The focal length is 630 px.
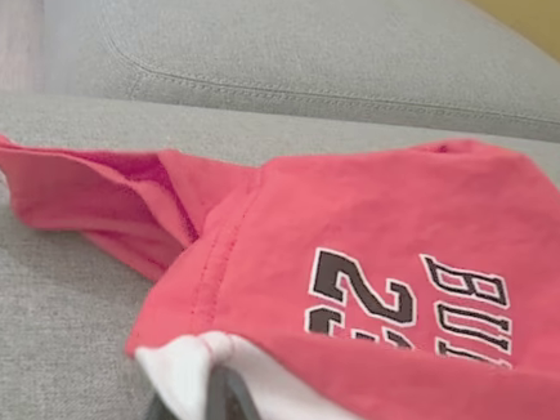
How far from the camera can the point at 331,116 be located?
0.57 meters

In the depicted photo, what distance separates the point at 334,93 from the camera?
0.57 meters

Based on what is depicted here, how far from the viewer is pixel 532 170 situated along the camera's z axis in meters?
0.21

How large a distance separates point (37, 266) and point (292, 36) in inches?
17.52

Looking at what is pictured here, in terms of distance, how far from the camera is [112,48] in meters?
0.55

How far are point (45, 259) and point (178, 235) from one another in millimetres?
45

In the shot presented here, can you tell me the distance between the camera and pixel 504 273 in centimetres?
19.5

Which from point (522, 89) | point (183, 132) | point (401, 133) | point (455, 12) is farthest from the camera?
point (455, 12)

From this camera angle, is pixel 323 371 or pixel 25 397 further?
pixel 25 397

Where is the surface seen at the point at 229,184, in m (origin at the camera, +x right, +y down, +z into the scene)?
(-0.016, -0.008, 0.204)

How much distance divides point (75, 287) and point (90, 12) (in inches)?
20.18

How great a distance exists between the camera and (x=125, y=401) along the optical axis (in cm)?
15.5

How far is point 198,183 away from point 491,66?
540mm

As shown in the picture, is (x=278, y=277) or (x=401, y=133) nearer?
(x=278, y=277)

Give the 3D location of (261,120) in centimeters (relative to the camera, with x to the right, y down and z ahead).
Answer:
(-1.1, -4.8, 36.9)

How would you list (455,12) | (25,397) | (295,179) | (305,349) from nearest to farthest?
(305,349) → (25,397) → (295,179) → (455,12)

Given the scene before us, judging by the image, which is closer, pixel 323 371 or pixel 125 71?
pixel 323 371

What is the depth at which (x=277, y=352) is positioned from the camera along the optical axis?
0.373 feet

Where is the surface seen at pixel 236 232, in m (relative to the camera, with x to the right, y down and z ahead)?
(-0.012, 0.006, 0.181)

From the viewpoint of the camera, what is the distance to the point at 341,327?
16.2 cm

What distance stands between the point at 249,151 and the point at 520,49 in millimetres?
541

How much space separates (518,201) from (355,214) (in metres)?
0.05

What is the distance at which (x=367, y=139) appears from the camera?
14.74 inches
